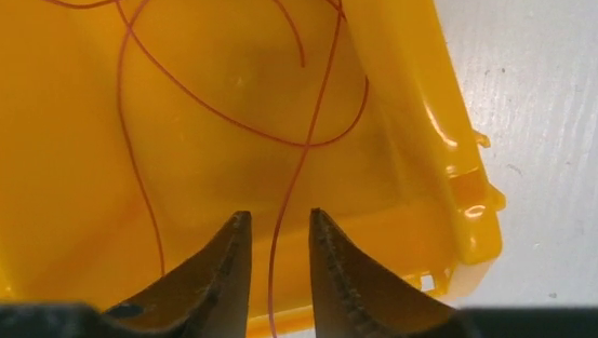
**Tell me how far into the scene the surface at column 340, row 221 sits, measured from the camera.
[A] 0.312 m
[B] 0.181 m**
B

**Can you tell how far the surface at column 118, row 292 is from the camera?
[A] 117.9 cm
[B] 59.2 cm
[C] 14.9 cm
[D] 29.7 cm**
C

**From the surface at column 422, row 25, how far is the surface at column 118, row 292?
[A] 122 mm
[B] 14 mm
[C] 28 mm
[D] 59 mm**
A

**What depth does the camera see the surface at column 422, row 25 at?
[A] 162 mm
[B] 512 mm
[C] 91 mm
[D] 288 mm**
C

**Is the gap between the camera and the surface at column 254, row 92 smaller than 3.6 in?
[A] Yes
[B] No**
B

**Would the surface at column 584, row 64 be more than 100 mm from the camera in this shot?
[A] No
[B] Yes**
B

